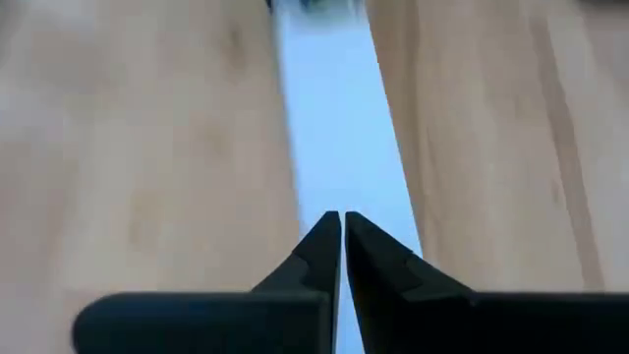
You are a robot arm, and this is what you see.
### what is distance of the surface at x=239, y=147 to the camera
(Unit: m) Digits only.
0.196

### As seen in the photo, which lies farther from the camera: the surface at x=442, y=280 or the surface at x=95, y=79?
surface at x=95, y=79

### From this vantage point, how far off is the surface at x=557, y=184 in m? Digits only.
0.204

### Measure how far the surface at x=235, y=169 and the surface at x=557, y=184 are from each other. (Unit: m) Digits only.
0.205

